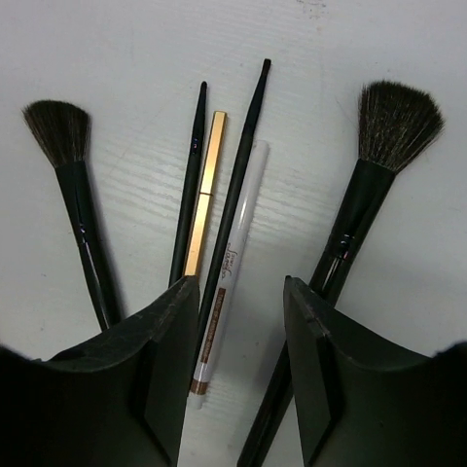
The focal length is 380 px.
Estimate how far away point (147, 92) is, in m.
0.187
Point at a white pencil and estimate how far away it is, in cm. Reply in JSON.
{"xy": [225, 291], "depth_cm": 17.8}
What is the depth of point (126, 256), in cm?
18.4
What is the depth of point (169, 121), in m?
0.185
